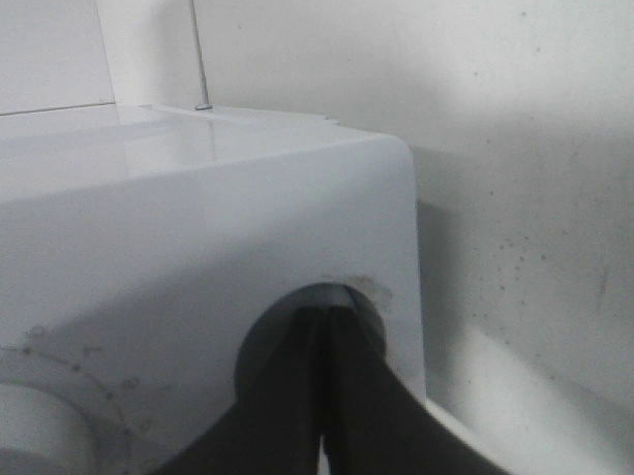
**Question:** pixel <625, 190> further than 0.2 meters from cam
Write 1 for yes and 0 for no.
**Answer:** 0

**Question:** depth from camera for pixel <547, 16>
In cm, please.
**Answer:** Pixel <547, 16> sits about 9.4 centimeters away.

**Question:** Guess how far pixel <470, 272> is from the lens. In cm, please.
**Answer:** I'd say 13.0 centimeters.

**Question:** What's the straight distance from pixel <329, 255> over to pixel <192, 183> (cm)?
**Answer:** approx 3.2 centimeters

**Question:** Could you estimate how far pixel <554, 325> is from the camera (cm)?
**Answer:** The camera is 10.9 centimeters from pixel <554, 325>.

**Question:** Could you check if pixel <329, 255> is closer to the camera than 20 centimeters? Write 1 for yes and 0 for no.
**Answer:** 1

